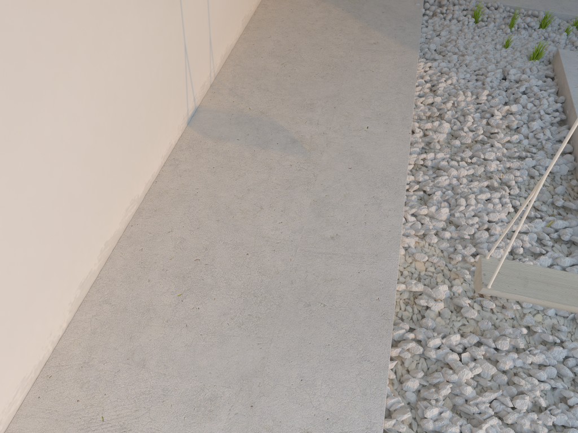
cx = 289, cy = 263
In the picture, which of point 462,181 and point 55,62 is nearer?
point 55,62

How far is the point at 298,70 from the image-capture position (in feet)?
9.24

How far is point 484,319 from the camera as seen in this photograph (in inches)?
73.5

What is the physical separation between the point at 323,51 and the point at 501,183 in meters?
1.34

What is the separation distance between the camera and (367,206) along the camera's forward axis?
2.14m

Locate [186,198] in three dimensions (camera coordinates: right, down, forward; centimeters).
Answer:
(-43, -28, 210)

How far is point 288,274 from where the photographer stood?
1.88m

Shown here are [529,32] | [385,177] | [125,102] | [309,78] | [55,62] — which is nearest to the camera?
[55,62]

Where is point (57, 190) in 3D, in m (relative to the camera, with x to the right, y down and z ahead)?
(-0.68, -0.21, 1.45)

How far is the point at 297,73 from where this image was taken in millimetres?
2798

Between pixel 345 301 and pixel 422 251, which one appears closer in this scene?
pixel 345 301

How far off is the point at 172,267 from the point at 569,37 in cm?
313

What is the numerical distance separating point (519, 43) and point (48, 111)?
3.03m

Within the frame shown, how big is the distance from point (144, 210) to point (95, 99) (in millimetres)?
569

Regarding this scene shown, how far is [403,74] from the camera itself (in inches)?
113

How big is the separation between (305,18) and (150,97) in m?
1.71

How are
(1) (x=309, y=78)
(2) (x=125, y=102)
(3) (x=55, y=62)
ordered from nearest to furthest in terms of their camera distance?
(3) (x=55, y=62)
(2) (x=125, y=102)
(1) (x=309, y=78)

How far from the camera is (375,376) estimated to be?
1628 mm

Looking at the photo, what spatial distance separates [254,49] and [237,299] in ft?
5.92

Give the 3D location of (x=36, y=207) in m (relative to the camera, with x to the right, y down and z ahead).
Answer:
(-0.70, -0.15, 1.38)

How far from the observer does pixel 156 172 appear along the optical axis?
216 centimetres

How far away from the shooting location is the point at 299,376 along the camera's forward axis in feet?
5.29

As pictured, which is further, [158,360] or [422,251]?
[422,251]
